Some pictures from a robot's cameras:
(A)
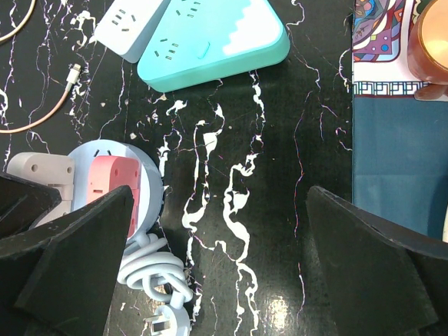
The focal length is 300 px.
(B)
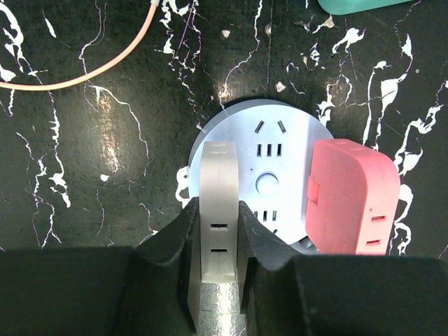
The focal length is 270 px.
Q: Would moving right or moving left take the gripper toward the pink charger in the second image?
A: right
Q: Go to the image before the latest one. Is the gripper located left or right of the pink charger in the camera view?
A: right
